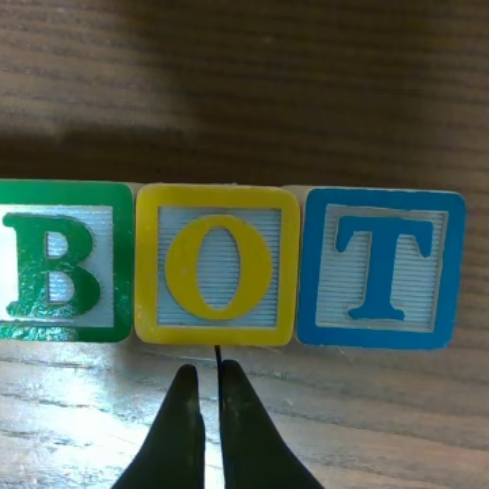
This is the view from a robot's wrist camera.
Question: If a sideways scanning beam hits the block near 218,230 after the green cube near 50,226, is it travelling toward the right or left?
Answer: right

Question: With x increasing toward the image's left edge, which of the green cube near 50,226 or the block near 218,230 has the larger x?
Answer: the green cube

